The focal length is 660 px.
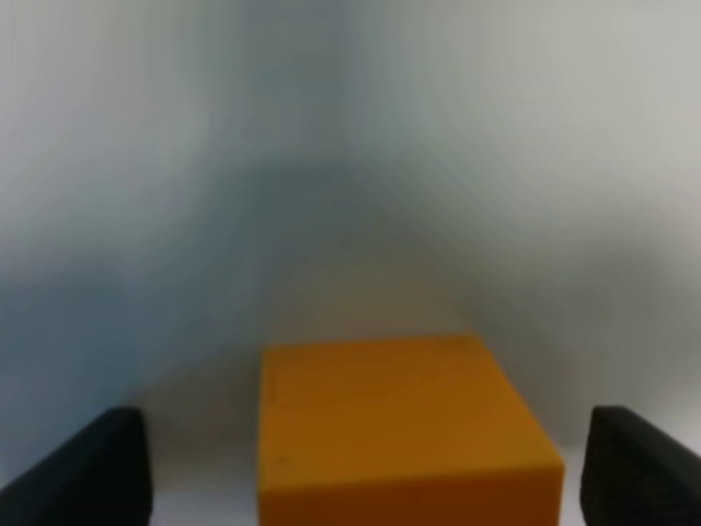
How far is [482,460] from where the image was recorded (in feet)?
0.292

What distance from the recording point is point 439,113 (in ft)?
0.350

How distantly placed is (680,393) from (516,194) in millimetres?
55

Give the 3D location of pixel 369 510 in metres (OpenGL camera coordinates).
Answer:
(0.002, -0.031, -0.086)

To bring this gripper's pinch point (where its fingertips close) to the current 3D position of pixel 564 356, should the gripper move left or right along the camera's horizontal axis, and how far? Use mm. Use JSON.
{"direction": "right", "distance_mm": 36}

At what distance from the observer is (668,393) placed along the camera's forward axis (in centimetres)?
13.0

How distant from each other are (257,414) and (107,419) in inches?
1.04

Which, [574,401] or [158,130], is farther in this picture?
[574,401]

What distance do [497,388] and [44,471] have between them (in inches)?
2.74

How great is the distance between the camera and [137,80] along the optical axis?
100mm

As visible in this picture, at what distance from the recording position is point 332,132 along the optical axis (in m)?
0.106

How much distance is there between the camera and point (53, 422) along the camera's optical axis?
12.0cm

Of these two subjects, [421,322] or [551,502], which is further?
[421,322]

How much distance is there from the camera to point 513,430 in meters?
0.096

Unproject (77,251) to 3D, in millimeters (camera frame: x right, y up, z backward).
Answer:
(-45, 3, -107)

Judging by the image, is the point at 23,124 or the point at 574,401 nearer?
the point at 23,124

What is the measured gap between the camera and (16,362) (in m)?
0.115

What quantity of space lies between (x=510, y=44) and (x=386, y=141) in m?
0.024

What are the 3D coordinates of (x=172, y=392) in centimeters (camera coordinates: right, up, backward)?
(-3.4, -2.3, -12.2)

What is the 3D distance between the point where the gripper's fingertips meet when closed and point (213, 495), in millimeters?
34

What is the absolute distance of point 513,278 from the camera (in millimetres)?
118

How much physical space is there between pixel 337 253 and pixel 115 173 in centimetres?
3.7

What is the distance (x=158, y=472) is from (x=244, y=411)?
20 millimetres

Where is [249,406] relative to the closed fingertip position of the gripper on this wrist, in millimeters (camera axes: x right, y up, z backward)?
(-24, 4, -1)
